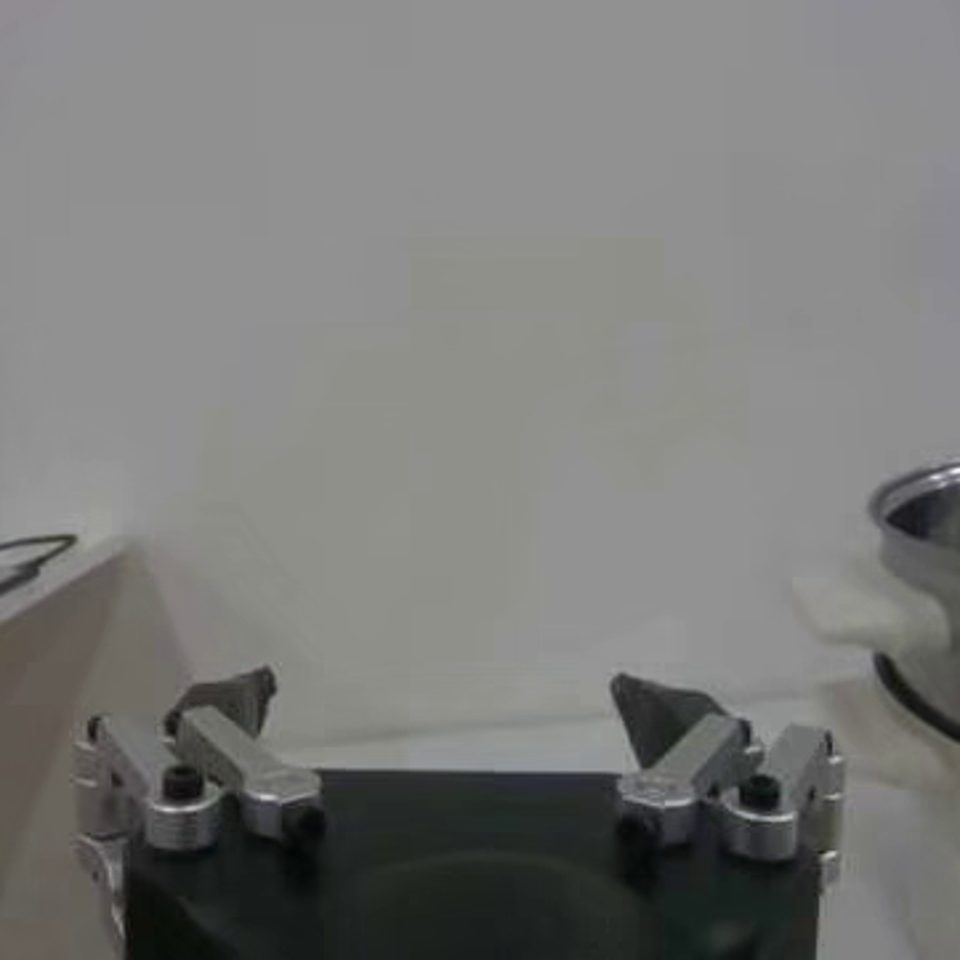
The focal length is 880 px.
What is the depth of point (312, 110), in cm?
68.5
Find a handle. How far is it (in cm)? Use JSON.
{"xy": [862, 607], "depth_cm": 35.2}
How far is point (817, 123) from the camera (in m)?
0.642
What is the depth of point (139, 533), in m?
0.749
